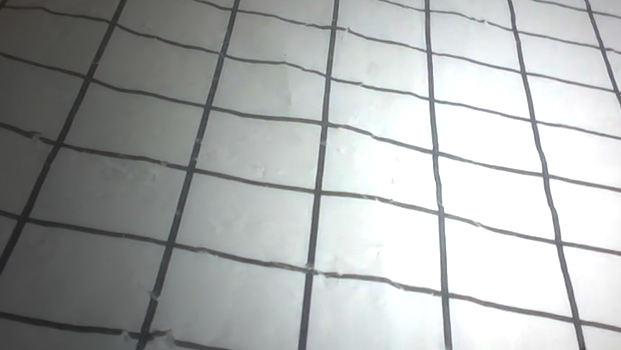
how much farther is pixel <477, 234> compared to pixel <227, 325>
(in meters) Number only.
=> 0.055
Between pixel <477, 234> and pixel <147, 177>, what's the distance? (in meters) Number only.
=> 0.126
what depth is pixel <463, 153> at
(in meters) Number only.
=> 0.350
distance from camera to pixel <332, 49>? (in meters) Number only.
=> 0.394
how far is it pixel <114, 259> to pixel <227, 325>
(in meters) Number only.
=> 0.045
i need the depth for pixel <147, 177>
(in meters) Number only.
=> 0.302
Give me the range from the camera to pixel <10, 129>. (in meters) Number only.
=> 0.309
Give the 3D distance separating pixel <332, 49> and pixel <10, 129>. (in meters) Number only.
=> 0.155
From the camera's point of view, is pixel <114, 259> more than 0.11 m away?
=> yep
